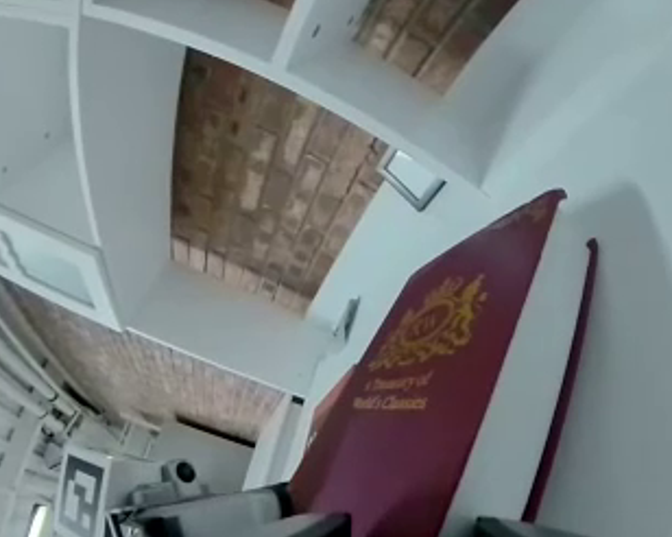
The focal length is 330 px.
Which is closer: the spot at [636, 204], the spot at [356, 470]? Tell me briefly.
It looks like the spot at [356, 470] is nearer.
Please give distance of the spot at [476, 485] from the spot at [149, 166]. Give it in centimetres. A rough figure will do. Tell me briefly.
I get 76 centimetres.
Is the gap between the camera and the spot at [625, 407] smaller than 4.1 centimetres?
no
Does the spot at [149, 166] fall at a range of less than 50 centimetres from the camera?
no
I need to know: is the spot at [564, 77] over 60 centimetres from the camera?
no
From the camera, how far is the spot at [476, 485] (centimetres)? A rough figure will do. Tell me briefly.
7 centimetres.
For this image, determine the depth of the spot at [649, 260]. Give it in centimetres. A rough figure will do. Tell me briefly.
Around 12 centimetres.
